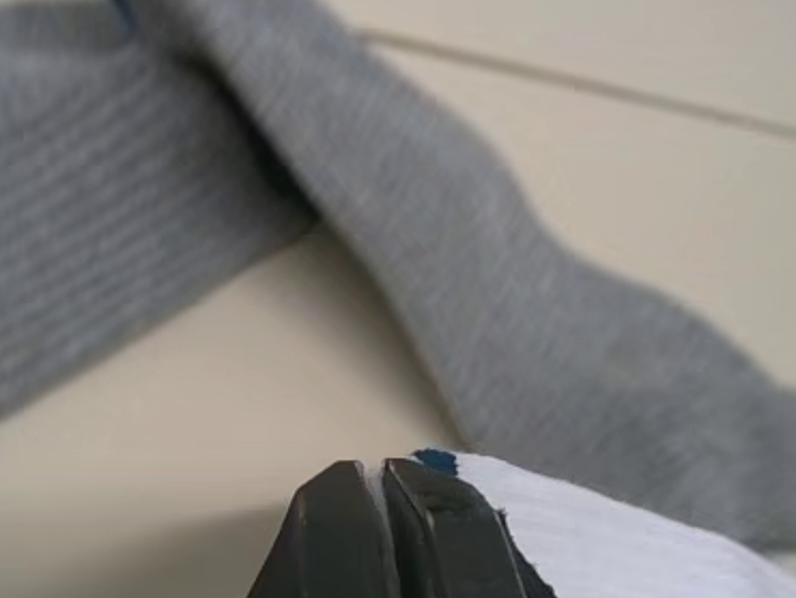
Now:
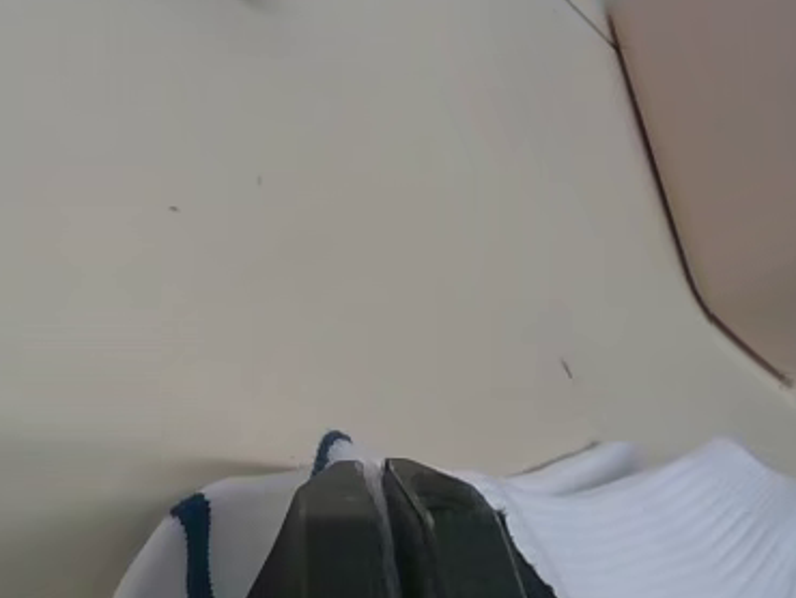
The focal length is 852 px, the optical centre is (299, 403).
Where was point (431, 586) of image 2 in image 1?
on the gripper
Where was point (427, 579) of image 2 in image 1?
on the gripper
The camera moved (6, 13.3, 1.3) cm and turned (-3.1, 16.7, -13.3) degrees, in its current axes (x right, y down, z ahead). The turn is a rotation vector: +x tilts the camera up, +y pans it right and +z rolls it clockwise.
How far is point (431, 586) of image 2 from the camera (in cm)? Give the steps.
Match in image 1: it moves with the camera, so can't triangulate
Depth ≈ 6.8 cm
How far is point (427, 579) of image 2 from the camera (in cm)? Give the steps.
Match in image 1: it moves with the camera, so can't triangulate
Depth ≈ 6.8 cm
